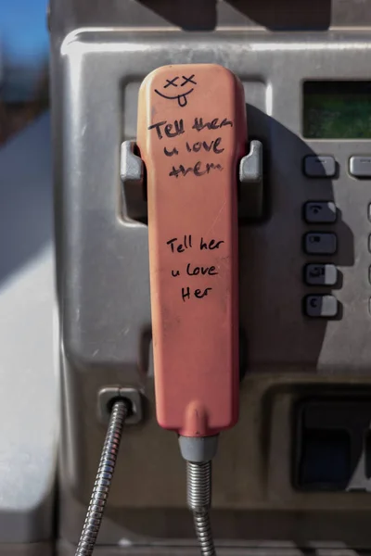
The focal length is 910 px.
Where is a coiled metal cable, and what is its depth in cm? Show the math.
Location: (102, 479)
Edges: (83, 555), (122, 399)
Span in pixels = sqrt((122 - 83)^2 + (555 - 399)^2) = 161 px
True span: about 9.3 cm
Depth = focal length * true span / span in pixels = 910 * 9.3 / 161 = 52.6 cm
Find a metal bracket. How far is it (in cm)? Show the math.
Location: (245, 179)
Edges: (121, 177), (262, 183)
Span in pixels = sqrt((262 - 121)^2 + (183 - 177)^2) = 141 px
True span: about 8.0 cm
Depth = focal length * true span / span in pixels = 910 * 8.0 / 141 = 51.6 cm
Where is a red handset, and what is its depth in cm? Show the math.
Location: (193, 242)
Edges: (190, 64), (198, 436)
Span in pixels = sqrt((198 - 190)^2 + (436 - 64)^2) = 372 px
True span: about 21.2 cm
Depth = focal length * true span / span in pixels = 910 * 21.2 / 372 = 51.9 cm
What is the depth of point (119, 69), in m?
0.550
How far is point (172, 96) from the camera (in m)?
0.514
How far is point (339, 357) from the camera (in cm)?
54.0
